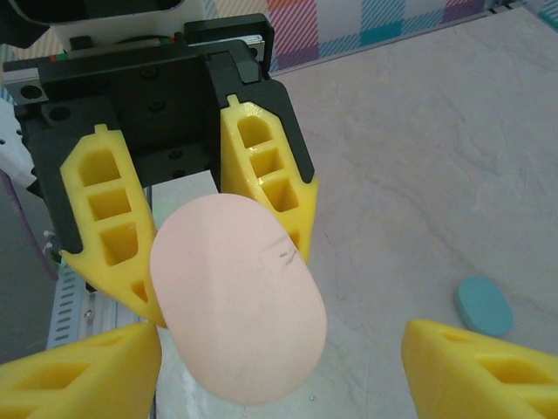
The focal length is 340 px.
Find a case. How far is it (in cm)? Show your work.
Pixel: (237, 300)
Edges: (189, 203), (285, 395)
Size in pixels = √((285 − 189)² + (395 − 203)²) = 215 px
Actual size ≈ 5.7 cm
Depth = focal length × actual size / size in pixels = 340 × 5.7 / 215 = 9.0 cm
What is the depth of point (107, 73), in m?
0.110
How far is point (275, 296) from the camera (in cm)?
8.9
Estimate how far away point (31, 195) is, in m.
0.563
